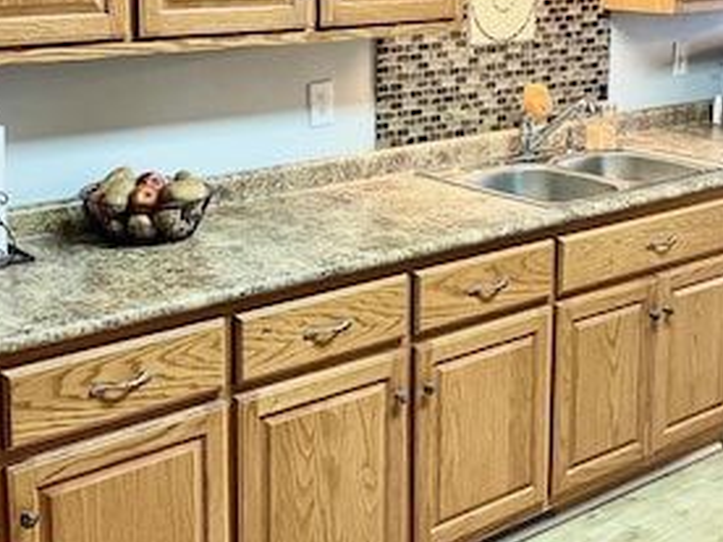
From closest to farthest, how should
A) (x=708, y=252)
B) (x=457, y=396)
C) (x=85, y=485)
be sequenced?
(x=85, y=485)
(x=457, y=396)
(x=708, y=252)

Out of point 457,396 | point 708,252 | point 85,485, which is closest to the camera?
point 85,485

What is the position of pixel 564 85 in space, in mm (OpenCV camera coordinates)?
(636, -582, 3854)

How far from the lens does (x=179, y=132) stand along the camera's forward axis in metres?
3.00

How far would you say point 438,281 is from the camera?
110 inches

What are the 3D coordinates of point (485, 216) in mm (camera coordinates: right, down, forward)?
(300, -133, 2994)

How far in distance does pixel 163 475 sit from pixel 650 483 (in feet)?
5.47

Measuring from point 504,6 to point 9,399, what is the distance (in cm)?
201

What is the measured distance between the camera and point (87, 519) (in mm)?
2359

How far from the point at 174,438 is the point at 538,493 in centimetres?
114

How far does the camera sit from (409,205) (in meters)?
3.11

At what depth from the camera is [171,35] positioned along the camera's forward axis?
259 centimetres

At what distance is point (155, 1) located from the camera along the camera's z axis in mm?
2531

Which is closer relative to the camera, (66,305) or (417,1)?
(66,305)

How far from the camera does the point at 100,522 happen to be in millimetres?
2379

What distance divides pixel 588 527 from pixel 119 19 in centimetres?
181

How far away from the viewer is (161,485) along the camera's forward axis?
2444 mm

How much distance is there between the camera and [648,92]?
4.16 metres

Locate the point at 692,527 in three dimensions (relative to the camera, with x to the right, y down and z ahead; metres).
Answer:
(0.88, 0.68, 3.34)

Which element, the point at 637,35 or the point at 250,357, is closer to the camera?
the point at 250,357

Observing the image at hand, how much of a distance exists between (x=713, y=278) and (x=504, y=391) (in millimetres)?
852

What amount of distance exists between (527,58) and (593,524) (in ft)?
4.48

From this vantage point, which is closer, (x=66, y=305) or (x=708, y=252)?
(x=66, y=305)
